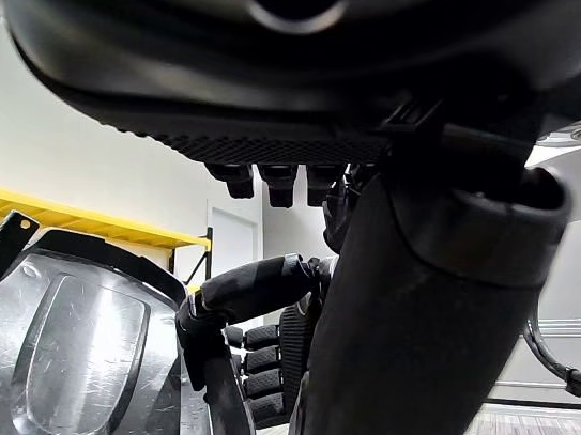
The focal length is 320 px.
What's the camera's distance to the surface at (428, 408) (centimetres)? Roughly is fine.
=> 7
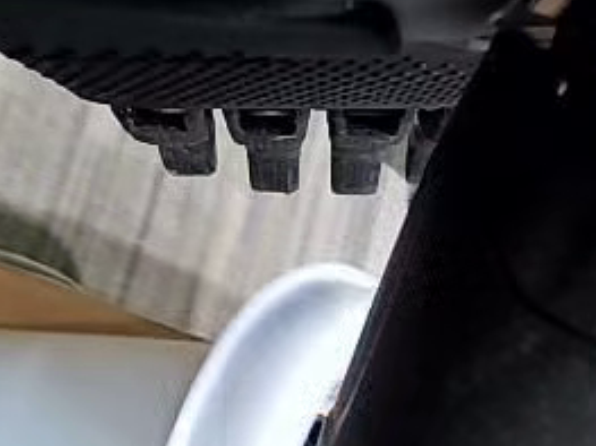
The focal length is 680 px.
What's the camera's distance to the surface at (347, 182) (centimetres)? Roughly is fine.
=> 16
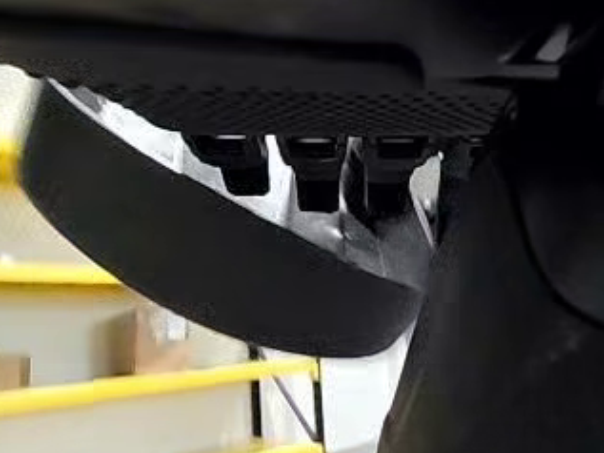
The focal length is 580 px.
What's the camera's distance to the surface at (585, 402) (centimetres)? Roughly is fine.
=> 6
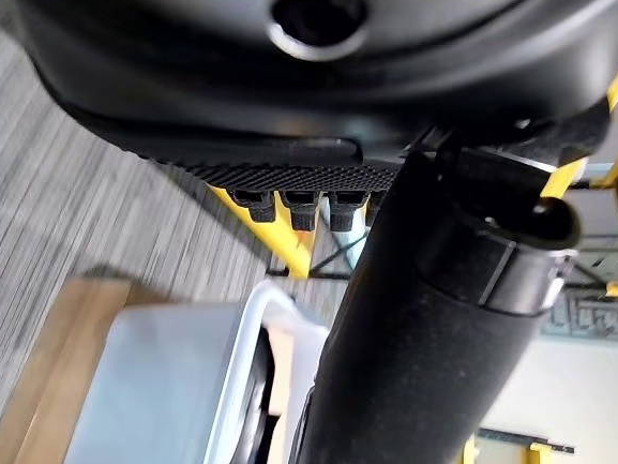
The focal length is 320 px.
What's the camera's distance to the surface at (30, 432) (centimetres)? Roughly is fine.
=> 54
